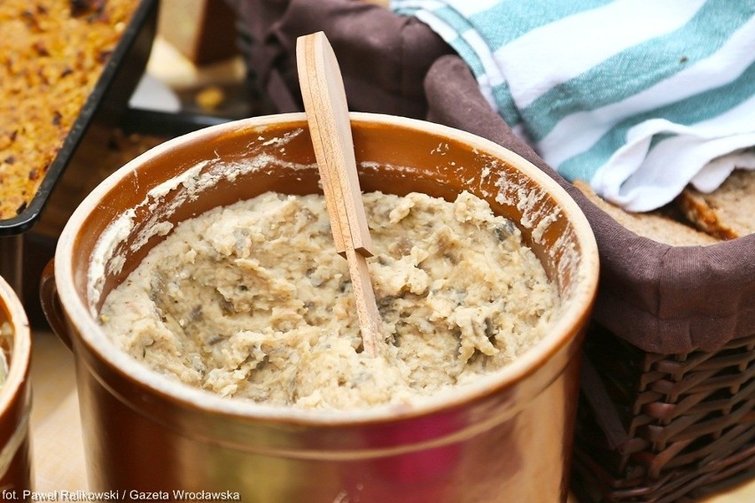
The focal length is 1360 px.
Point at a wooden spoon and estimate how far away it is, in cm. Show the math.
Position in the image: (338, 173)
Edges: (309, 34), (376, 353)
Size in the image = sqrt((376 - 309)**2 + (353 - 34)**2) = 326 px
Actual size ~ 13.9 cm
Distance = focal length * actual size / size in the image = 1360 * 13.9 / 326 = 58.0 cm
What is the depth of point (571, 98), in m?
0.66
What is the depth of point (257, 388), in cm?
58.4
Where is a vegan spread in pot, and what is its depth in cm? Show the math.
Position in the image: (305, 309)
Edges: (99, 316), (556, 291)
Size in the image = sqrt((556 - 99)**2 + (316 - 291)**2) = 458 px
Actual size ~ 20.0 cm
Distance = focal length * actual size / size in the image = 1360 * 20.0 / 458 = 59.4 cm
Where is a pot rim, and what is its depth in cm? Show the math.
Position in the image: (330, 418)
Edges: (59, 298), (595, 285)
Size in the image = sqrt((595 - 59)**2 + (298 - 285)**2) = 536 px
Actual size ~ 19.6 cm
Distance = focal length * actual size / size in the image = 1360 * 19.6 / 536 = 49.7 cm
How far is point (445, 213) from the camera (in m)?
0.60
